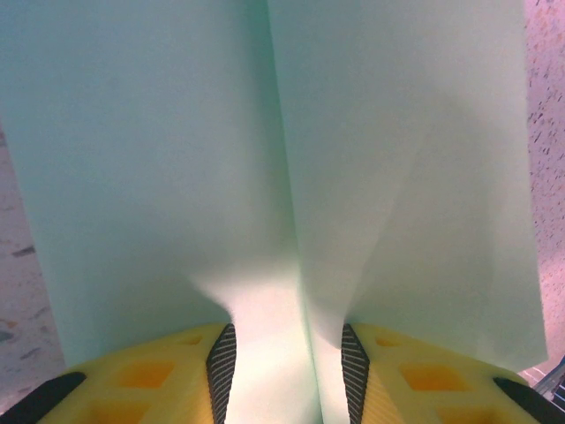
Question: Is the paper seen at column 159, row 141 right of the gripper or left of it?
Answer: left

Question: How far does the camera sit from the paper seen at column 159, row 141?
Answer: 62 mm

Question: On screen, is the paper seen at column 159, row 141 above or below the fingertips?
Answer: above

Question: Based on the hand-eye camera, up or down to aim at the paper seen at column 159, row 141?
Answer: up

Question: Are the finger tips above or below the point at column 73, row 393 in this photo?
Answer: above

